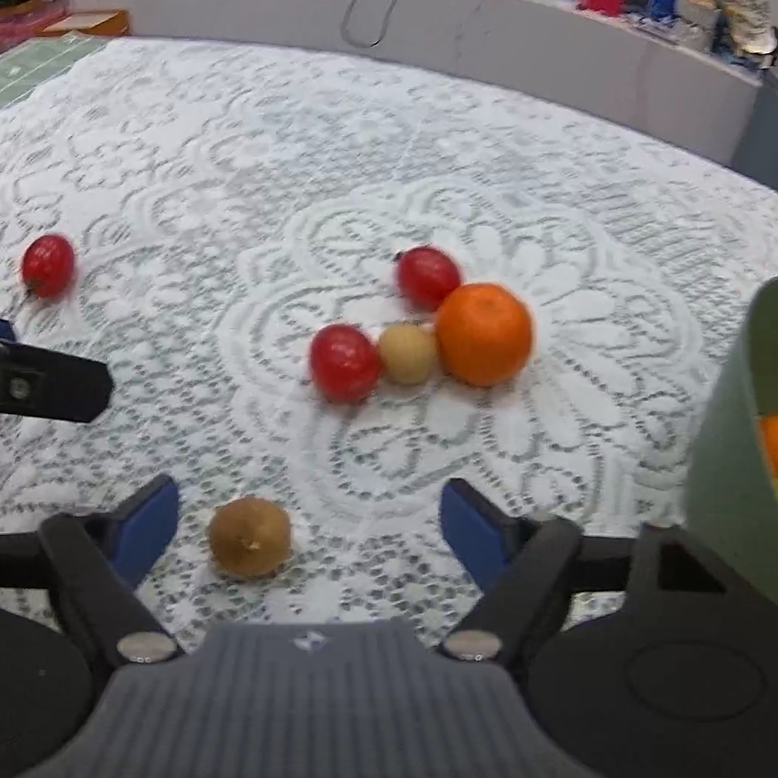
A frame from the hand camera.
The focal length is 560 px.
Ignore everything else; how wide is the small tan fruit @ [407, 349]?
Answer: Around 0.02 m, I'd say.
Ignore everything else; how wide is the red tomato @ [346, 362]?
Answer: Around 0.03 m, I'd say.
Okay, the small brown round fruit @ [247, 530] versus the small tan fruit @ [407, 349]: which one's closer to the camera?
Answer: It's the small brown round fruit.
